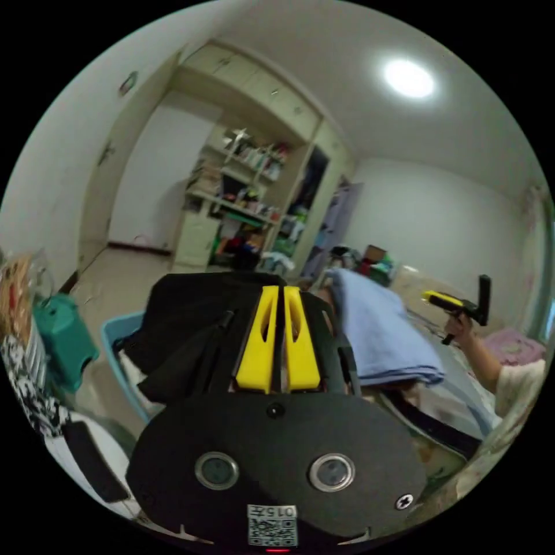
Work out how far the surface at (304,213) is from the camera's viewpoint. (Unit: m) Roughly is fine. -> approx. 2.27 metres
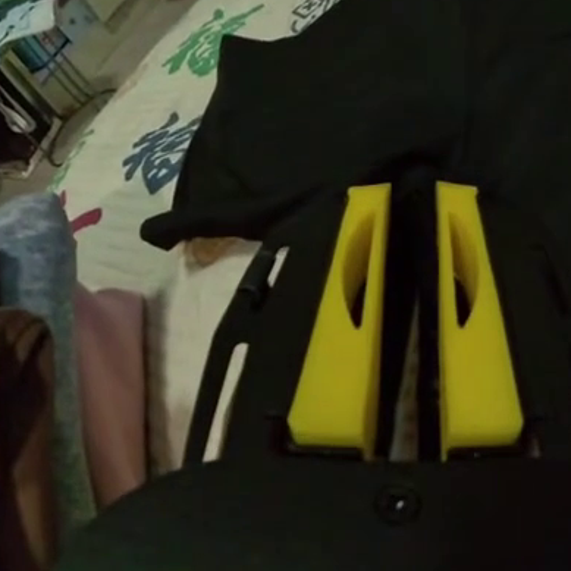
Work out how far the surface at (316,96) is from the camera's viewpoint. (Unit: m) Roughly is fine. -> approx. 0.22 metres
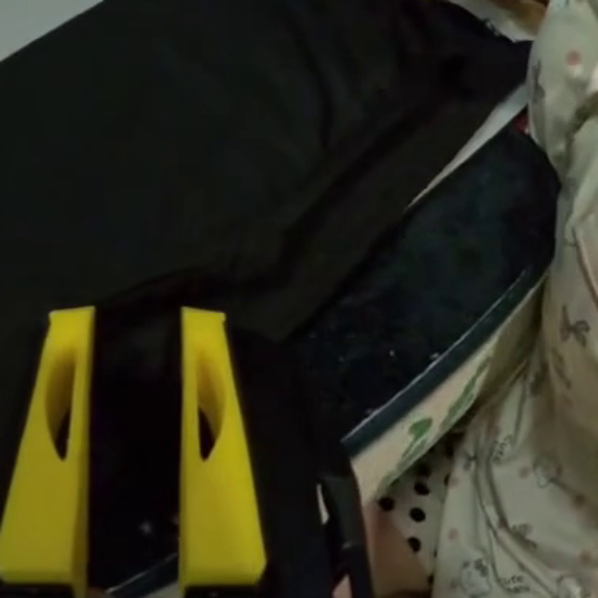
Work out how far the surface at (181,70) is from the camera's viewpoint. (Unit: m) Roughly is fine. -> approx. 0.29 metres
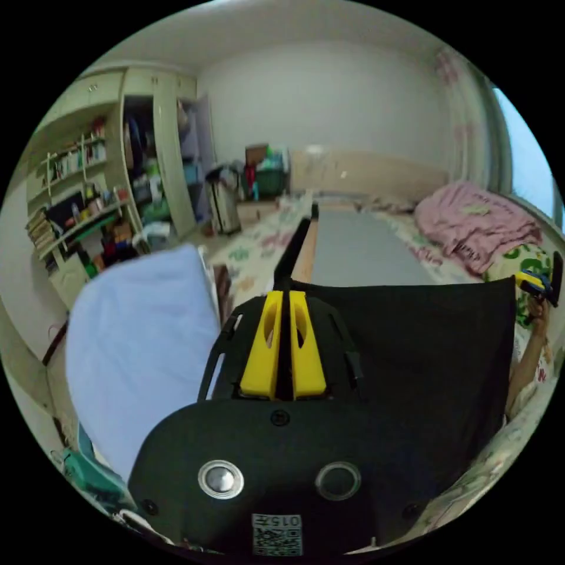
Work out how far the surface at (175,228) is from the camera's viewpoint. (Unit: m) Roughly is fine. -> approx. 1.83 metres
